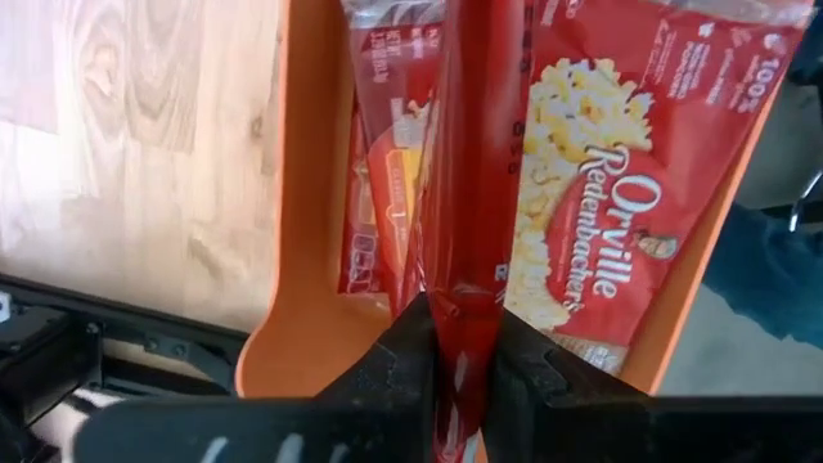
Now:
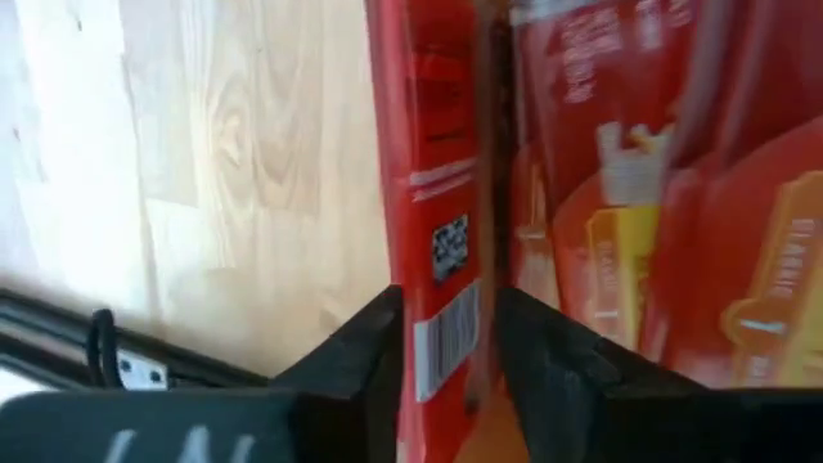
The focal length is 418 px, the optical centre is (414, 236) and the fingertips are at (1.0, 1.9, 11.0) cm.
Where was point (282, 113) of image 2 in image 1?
[159, 57]
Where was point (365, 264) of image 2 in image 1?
[235, 200]
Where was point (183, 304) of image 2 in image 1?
[30, 233]
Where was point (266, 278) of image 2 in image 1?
[133, 211]
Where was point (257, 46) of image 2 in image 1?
out of view
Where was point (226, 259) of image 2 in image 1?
[89, 188]
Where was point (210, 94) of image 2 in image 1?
[79, 23]
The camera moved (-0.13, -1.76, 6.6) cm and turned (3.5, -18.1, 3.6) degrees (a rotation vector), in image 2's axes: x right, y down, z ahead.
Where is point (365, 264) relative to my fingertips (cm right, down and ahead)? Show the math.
In image 1: (235, 200)
Lens distortion: small
With the camera's turn undone = (235, 200) rotated by (-3.5, 18.1, -3.6) degrees = (376, 234)
Shift in y = 234 - 264 = -30 px
Pixels from centre = 234 - 236 = -2 px
Depth = (focal length × move down - pixels from centre × move ahead) / shift = (418 × (-1.76) - (-2) × 6.6) / (-30) = (-735.68 - (-13.2)) / (-30) = -722.48 / (-30) = 24.1 cm
Right of the camera = (x - centre x) × depth / focal length = (365 - 414) × 24.1 / 418 = -2.8 cm
Down from the camera = (y - centre y) × depth / focal length = (264 - 236) × 24.1 / 418 = 1.6 cm
From the fingertips = (right, down, depth) - fingertips = (-2.8, 1.6, 24.1) - (1.0, 1.9, 11.0) = (-3.8, -0.3, 13.1) cm
Would the fingertips close on that exact spot? no
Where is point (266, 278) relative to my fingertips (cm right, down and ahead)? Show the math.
In image 1: (133, 211)
Lens distortion: small, but the parallax is too slight for a reliable depth
Depth ≈ 27.3 cm
Right of the camera = (x - centre x) × depth / focal length = (266 - 414) × 27.3 / 418 = -9.7 cm
Down from the camera = (y - centre y) × depth / focal length = (278 - 236) × 27.3 / 418 = 2.7 cm
From the fingertips = (right, down, depth) - fingertips = (-9.7, 2.7, 27.3) - (1.0, 1.9, 11.0) = (-10.7, 0.8, 16.3) cm
Would the fingertips close on that exact spot? no
